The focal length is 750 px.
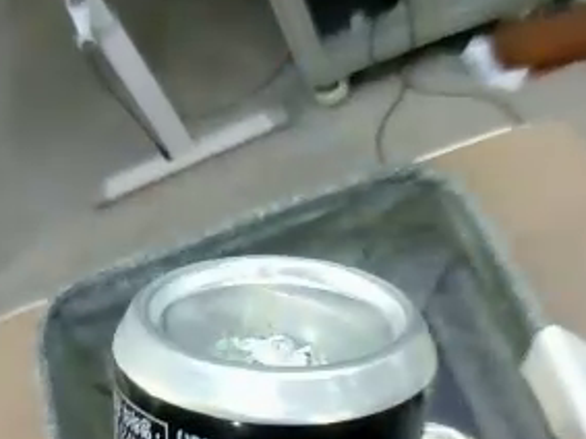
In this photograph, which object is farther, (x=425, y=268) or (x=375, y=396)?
(x=425, y=268)

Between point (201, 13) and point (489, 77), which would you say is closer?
point (489, 77)

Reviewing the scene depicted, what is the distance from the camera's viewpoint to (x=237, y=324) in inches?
5.13

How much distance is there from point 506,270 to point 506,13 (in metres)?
1.454

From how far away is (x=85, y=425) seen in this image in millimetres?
347

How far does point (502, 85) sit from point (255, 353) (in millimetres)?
1578

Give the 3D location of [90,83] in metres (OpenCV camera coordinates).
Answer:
(-0.532, -0.370, 1.933)

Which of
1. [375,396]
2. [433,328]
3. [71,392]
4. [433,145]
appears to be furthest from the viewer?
[433,145]

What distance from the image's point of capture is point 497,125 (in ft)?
5.054

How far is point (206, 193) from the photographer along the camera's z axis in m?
1.617

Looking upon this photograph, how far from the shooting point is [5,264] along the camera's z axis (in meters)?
1.670

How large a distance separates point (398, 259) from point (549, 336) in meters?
0.122

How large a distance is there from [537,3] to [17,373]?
4.908ft

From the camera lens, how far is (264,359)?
0.402ft

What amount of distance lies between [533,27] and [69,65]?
4.000ft

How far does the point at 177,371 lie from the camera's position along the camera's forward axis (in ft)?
0.377

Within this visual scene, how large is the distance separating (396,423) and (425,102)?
1548 millimetres

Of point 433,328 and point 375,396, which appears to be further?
point 433,328

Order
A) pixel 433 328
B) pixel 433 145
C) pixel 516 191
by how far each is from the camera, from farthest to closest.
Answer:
pixel 433 145, pixel 516 191, pixel 433 328

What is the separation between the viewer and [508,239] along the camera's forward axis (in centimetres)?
43.5

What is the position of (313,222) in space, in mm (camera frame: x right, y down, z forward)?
(10, 1, 374)

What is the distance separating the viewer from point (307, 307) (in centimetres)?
13.2

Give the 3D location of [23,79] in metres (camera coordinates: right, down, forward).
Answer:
(-0.760, -0.415, 2.039)
